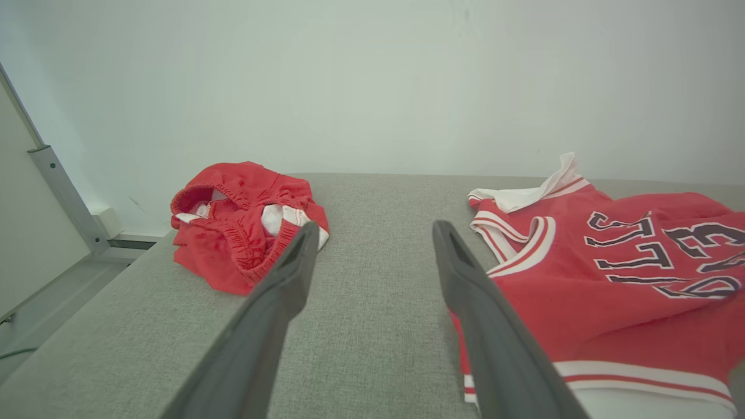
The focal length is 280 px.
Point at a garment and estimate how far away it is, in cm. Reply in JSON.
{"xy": [247, 239], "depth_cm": 27.3}
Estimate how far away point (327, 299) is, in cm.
24.6
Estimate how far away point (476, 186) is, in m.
0.42
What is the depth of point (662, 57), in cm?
48.5
